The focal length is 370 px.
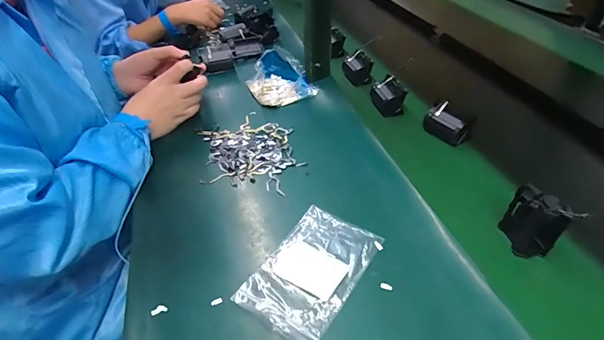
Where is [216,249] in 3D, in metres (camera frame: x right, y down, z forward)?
(-0.100, 0.093, 0.434)

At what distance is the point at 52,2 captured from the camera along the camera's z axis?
1.700 feet

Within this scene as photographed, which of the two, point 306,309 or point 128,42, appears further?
point 128,42

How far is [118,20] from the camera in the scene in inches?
36.21

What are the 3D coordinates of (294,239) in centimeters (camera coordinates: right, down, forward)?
(-0.9, 8.2, 43.5)

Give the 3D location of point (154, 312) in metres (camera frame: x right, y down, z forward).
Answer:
(-0.151, 0.145, 0.378)

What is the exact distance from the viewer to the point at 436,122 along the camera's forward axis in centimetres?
57.7

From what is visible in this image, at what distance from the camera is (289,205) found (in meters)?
0.48

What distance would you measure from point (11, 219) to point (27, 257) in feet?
0.17

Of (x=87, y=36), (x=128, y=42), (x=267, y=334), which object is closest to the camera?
(x=267, y=334)

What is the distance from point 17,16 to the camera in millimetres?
429

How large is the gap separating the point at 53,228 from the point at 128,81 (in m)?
0.29

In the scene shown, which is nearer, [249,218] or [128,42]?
[249,218]

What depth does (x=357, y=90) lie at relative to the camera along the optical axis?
69.7 centimetres

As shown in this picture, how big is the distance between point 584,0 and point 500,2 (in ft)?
0.84

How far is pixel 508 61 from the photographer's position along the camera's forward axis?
3.586ft

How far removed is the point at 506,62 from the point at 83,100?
1102 mm

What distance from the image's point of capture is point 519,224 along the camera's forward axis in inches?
16.74

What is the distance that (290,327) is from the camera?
14.01 inches

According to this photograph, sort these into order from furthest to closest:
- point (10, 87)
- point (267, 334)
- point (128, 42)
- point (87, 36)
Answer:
point (128, 42) > point (87, 36) > point (10, 87) > point (267, 334)

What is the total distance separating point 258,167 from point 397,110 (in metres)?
0.26

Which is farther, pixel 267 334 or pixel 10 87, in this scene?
pixel 10 87

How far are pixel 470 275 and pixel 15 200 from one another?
1.527 feet
